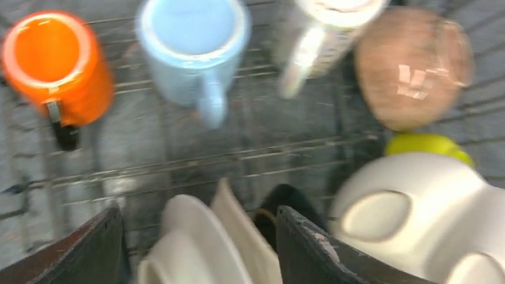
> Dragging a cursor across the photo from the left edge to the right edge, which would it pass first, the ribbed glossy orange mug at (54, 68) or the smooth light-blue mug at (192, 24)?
the ribbed glossy orange mug
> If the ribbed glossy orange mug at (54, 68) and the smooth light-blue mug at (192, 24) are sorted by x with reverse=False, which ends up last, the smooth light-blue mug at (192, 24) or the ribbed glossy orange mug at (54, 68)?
the smooth light-blue mug
